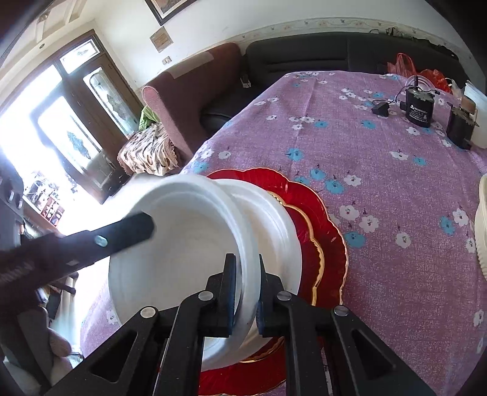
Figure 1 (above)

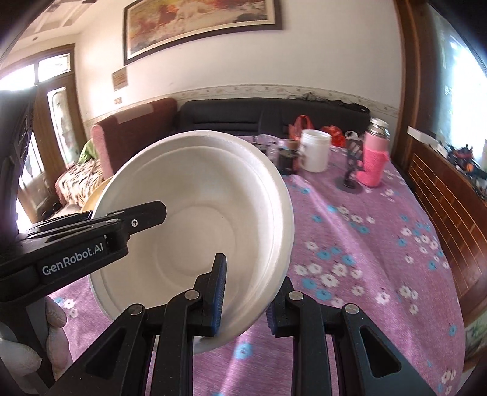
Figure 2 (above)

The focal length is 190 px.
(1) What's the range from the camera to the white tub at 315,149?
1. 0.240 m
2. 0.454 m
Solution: 2.
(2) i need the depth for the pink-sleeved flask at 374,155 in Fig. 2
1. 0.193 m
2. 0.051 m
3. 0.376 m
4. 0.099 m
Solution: 3.
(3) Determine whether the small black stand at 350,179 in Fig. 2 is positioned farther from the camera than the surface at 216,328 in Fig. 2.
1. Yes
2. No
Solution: 1.
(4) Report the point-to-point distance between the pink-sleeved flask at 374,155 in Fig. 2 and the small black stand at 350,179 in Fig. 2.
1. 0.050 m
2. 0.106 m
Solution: 2.
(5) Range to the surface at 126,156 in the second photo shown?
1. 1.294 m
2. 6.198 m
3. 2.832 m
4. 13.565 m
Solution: 1.
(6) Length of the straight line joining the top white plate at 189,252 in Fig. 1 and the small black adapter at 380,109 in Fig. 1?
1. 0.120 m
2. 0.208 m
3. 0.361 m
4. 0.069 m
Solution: 3.
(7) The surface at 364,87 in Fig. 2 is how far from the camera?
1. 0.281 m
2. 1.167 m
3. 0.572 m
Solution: 2.
